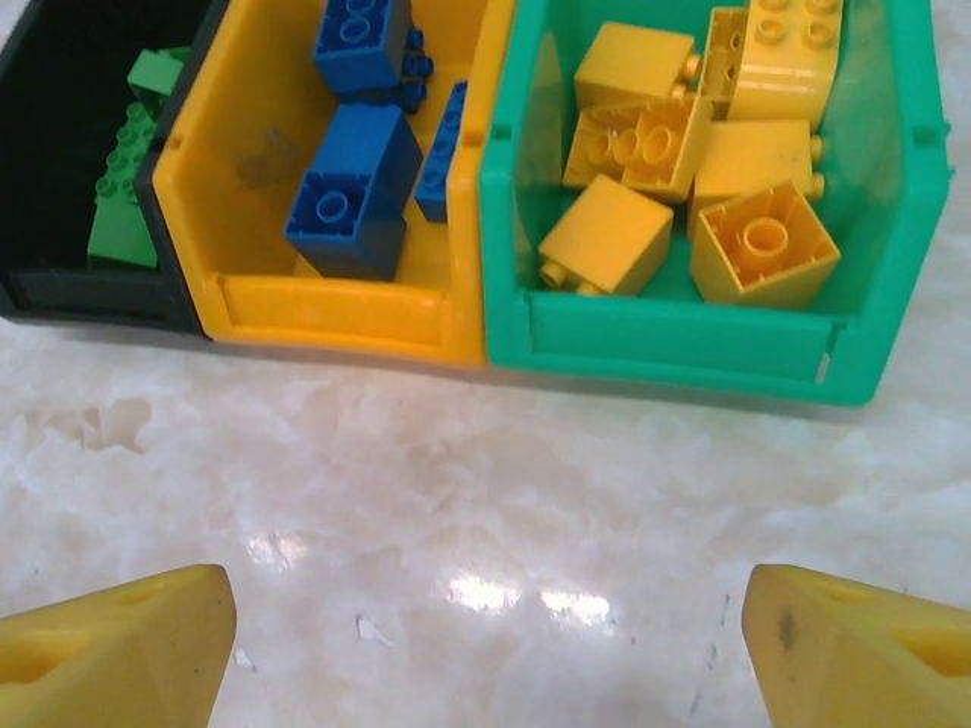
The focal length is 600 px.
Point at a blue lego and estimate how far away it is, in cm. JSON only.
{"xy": [430, 196], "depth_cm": 25.1}
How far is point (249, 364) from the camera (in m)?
0.273
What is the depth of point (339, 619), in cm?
22.2
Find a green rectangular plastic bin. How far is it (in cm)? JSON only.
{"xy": [824, 352], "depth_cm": 17.6}
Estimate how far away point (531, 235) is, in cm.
20.4
